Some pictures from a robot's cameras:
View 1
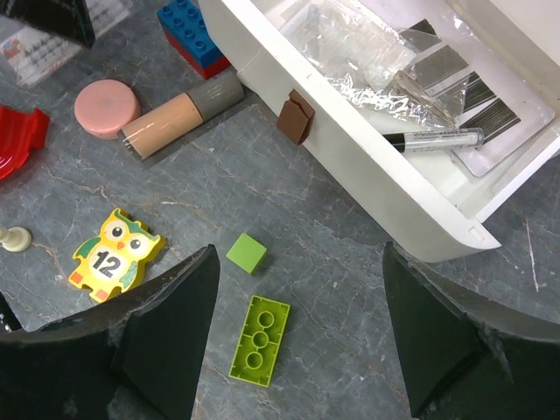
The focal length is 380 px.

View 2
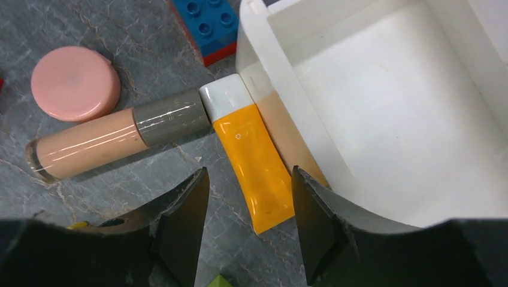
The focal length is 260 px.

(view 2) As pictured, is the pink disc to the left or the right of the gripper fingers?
left

